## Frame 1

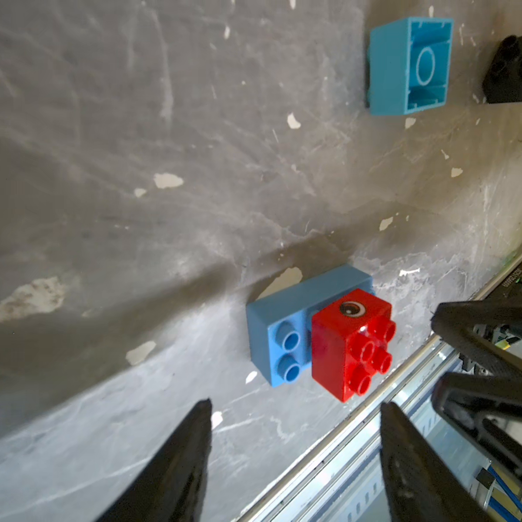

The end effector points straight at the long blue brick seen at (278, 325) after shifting 0.5 centimeters to the left and 0.9 centimeters up.
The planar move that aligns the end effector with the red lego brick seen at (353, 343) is 2.4 centimeters to the right and 0.8 centimeters up.
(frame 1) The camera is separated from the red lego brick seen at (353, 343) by 11.4 centimeters.
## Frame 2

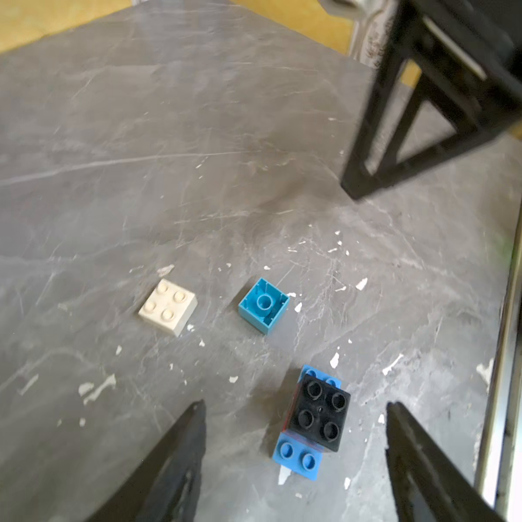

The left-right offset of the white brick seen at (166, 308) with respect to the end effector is 9.9 centimeters to the left.
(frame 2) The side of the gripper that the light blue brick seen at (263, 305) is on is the left.
